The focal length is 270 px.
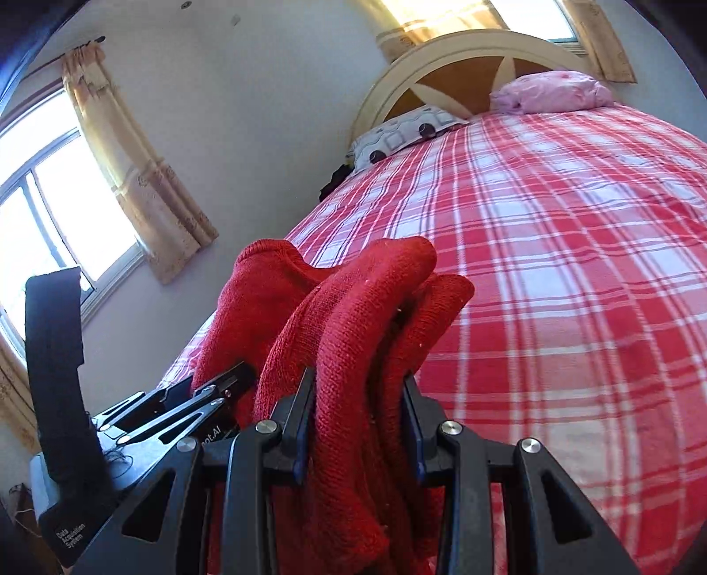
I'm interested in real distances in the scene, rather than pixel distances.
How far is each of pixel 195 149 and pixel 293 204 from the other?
86.6cm

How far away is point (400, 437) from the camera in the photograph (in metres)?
0.093

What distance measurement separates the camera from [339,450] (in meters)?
0.083

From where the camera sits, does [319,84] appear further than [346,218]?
Yes

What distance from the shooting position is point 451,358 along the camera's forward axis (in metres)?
0.216

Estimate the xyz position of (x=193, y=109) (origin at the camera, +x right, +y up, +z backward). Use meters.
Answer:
(-1.093, 1.305, -1.211)

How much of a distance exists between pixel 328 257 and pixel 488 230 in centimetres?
30.1

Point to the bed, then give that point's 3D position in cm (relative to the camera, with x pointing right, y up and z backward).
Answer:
(575, 265), at (22.0, 3.9, -20.6)

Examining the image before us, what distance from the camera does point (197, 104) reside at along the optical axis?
1.232 meters

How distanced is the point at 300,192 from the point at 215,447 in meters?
2.183

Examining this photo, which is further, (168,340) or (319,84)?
(319,84)

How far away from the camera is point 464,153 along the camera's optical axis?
649 mm

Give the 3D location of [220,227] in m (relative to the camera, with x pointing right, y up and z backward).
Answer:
(-0.809, 0.457, -1.421)

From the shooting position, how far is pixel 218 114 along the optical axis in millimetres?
1377

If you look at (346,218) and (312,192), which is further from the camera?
(312,192)

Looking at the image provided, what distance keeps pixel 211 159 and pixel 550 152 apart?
5.734ft

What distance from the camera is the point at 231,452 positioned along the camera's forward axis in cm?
6.4

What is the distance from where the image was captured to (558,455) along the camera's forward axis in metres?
0.112
